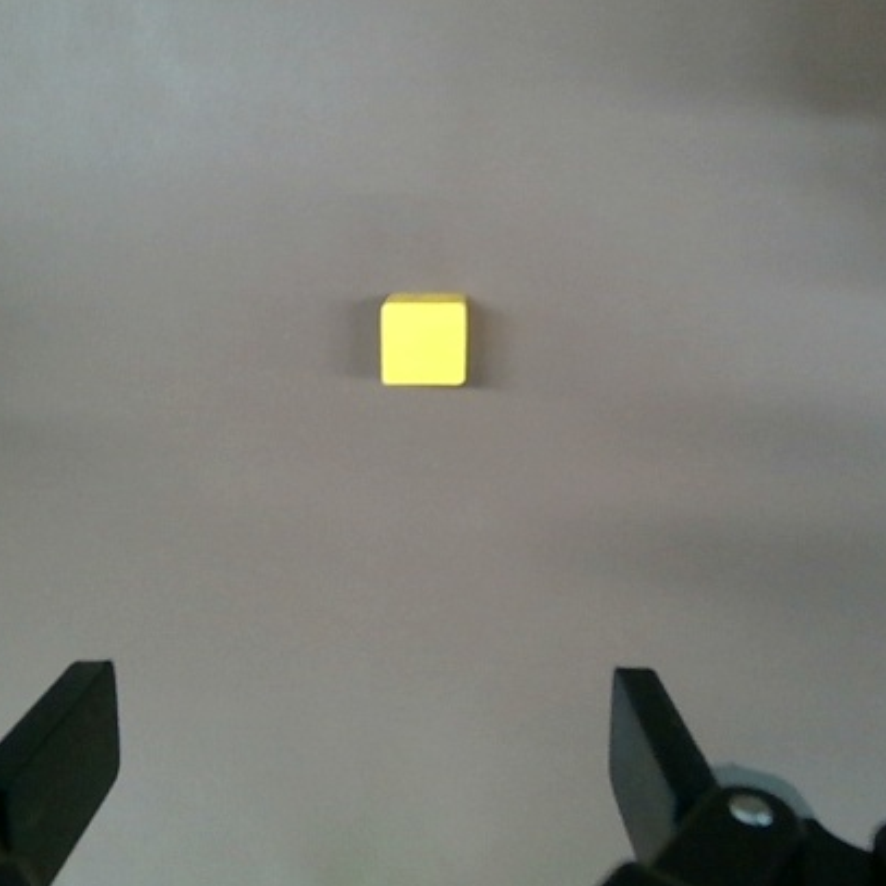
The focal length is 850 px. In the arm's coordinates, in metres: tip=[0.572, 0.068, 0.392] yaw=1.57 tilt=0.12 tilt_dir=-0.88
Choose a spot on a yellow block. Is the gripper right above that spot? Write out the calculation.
Yellow block: at (419, 325)
Where the gripper would land: (456, 371)
Offset right in the image ≈ -0.022 m
Offset up in the image ≈ 0.028 m
Image right, in the arm's axes = (cos(yaw), sin(yaw)) = (cos(1.57), sin(1.57)) = (0.001, 1.000)
Image up, in the arm's axes = (-sin(yaw), cos(yaw)) = (-1.000, 0.001)
Move = offset right × image right + offset up × image up = -0.022 × (0.001, 1.000) + 0.028 × (-1.000, 0.001) = (-0.028, -0.022) m
New position = tip + move = (0.572, 0.068) + (-0.028, -0.022) = (0.544, 0.046) m
Length of the move = √((-0.028)² + (-0.022)²) = 0.036 m
Lined up (within 0.02 m)? 0.036 ≥ 0.02, so no
